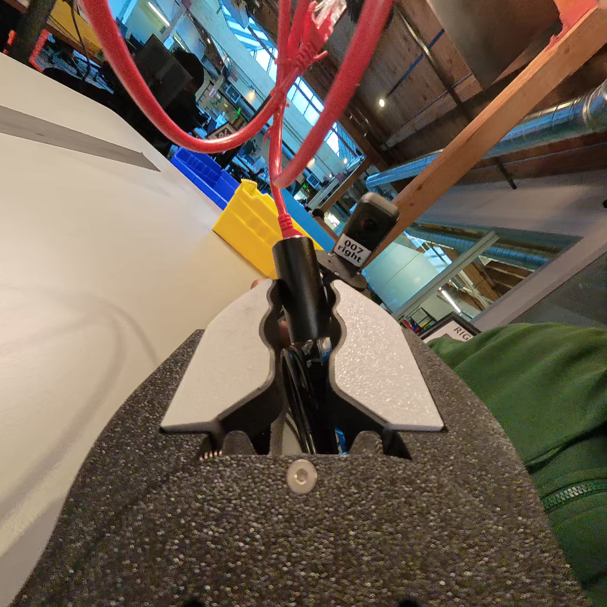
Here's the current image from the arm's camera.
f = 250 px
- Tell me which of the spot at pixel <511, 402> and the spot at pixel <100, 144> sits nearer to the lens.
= spot at pixel <511, 402>
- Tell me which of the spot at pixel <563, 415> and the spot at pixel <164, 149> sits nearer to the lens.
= spot at pixel <563, 415>
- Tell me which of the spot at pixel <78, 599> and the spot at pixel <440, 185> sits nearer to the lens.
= spot at pixel <78, 599>
